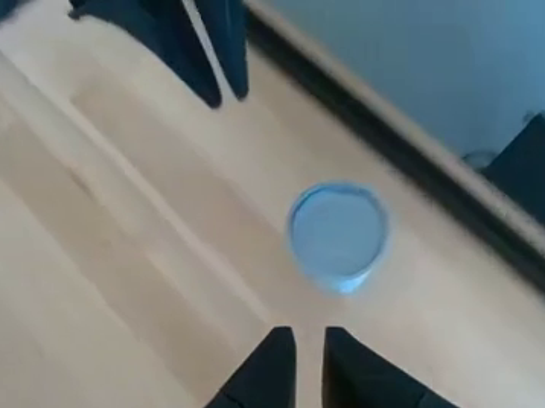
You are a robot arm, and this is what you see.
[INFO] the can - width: 6.5 centimeters
